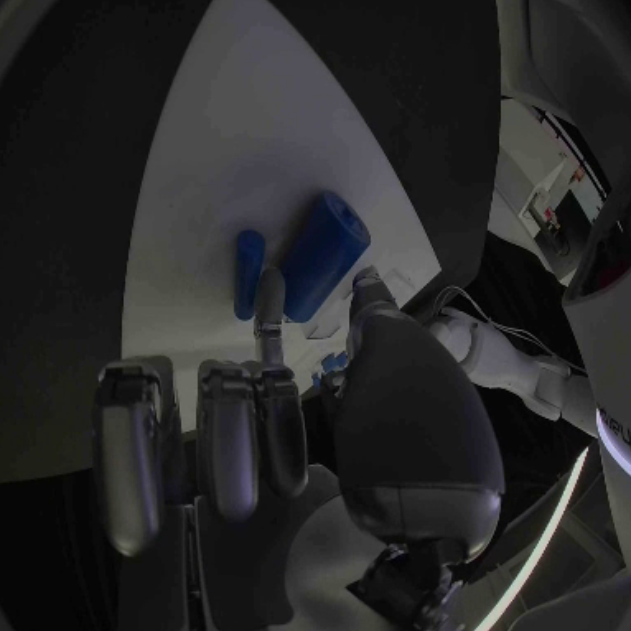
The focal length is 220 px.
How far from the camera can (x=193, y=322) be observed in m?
0.134

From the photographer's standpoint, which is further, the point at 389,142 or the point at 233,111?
the point at 389,142

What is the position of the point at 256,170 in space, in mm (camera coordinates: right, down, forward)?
(-25, -51, 88)

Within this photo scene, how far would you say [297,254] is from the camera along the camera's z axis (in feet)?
0.393

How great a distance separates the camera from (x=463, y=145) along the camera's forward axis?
5.79 inches

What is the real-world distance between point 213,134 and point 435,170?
0.163 meters

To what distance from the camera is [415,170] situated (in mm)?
141

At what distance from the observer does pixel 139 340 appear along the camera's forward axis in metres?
0.116

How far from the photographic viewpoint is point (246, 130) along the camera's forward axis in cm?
7.3

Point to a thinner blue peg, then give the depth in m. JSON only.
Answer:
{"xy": [249, 271], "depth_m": 0.110}

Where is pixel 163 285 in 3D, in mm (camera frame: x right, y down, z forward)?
(-80, -14, 102)

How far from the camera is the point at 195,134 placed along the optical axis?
6.4 centimetres

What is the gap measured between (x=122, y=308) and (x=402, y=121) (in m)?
0.176

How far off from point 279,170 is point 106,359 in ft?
0.478

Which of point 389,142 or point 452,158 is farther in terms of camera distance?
point 452,158

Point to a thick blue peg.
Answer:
(327, 254)

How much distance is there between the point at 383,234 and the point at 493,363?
15.18 inches

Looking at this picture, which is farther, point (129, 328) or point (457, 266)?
point (457, 266)

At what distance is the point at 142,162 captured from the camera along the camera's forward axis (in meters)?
0.059
